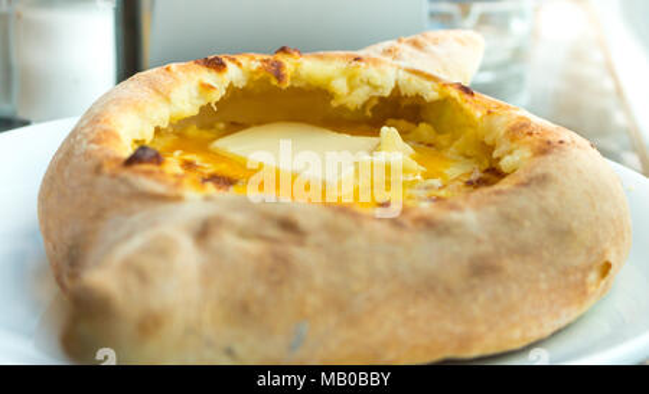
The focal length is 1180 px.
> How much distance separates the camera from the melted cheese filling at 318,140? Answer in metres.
approximately 0.446m
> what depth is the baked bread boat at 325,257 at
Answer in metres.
approximately 0.336m
